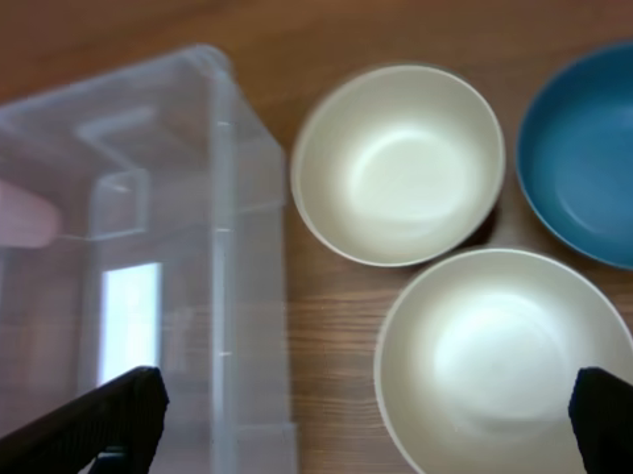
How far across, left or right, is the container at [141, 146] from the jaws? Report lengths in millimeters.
left 237 millimeters

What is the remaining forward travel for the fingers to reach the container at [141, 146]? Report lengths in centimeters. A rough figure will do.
38 centimeters

